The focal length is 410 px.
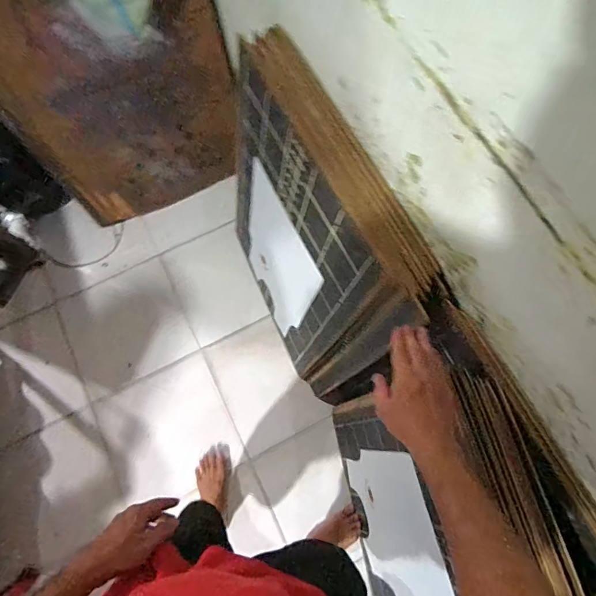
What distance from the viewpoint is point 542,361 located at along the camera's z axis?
524 millimetres

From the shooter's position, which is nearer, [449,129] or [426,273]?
[449,129]

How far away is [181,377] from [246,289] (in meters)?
0.382

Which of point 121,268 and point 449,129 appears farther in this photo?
point 121,268

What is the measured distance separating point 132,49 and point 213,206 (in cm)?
55.8

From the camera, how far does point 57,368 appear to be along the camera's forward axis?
54.96 inches

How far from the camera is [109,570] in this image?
483 millimetres

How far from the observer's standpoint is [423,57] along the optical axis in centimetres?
46.9

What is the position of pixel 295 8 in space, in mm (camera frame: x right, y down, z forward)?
(-7, -817, 1154)

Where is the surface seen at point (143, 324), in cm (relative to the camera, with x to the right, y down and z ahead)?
(-55.4, 9.4, 145.9)

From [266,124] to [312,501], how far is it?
1076 mm

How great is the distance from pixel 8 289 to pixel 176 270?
0.652 metres

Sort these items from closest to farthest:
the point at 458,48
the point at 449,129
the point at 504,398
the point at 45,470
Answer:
the point at 458,48 < the point at 449,129 < the point at 504,398 < the point at 45,470

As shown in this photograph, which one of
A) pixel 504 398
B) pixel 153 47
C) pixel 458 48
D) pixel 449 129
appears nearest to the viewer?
pixel 458 48

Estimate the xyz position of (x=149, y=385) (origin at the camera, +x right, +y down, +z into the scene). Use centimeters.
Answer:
(-51.0, 30.1, 139.7)

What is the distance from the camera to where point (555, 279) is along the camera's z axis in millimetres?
442

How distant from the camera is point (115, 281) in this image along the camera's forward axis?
1511mm

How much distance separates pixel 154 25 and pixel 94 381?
1107mm

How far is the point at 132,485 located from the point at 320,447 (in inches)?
23.83

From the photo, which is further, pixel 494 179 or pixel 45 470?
pixel 45 470

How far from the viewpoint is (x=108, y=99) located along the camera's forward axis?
4.004 ft

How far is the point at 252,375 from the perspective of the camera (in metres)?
1.391

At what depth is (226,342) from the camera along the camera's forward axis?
4.690ft
